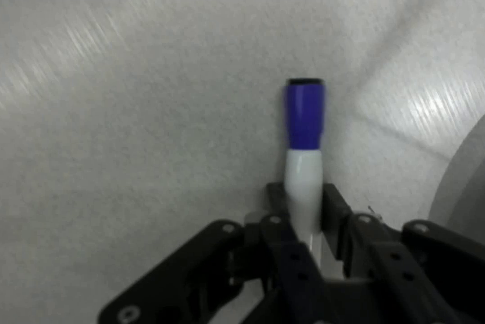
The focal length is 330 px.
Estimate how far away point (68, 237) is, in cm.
18.4
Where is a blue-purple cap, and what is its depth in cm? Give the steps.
Position in the image: (304, 89)
Opposite edges: (286, 113), (323, 114)
Size in pixels = √((323 − 286)² + (114 − 113)²) = 37 px
True size ≈ 1.7 cm
Distance = focal length × true size / size in pixels = 330 × 1.7 / 37 = 15.2 cm
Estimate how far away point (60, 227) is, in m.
0.182
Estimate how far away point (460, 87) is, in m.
0.160
